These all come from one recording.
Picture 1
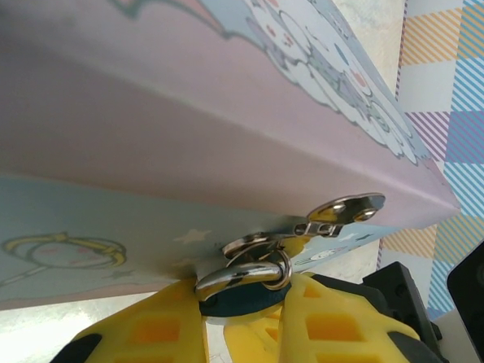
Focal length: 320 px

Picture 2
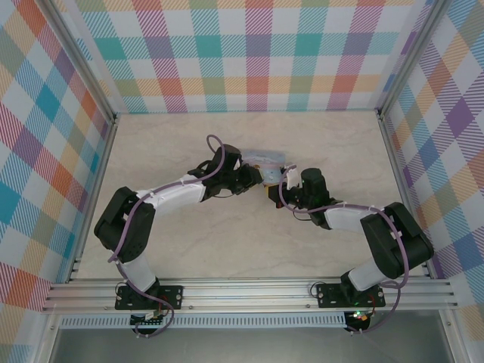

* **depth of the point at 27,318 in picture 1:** 15.2 cm
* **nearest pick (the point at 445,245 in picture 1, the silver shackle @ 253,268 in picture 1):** The silver shackle @ 253,268 in picture 1
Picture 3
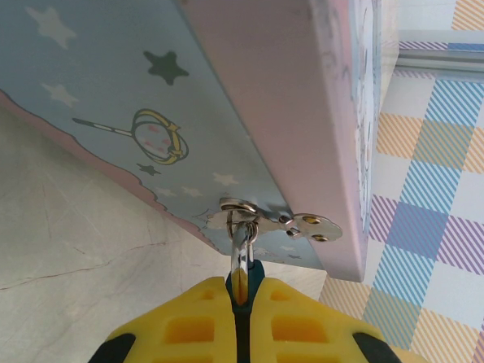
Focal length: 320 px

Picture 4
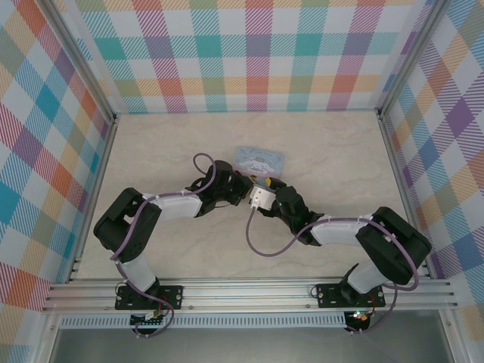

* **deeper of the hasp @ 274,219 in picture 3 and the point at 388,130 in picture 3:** The point at 388,130 in picture 3
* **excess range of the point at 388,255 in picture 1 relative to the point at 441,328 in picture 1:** 47.7 cm
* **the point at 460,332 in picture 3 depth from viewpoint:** 54.8 cm
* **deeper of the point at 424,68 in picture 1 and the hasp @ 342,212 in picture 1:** The point at 424,68 in picture 1
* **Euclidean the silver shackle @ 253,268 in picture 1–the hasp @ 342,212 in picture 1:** 2.2 cm
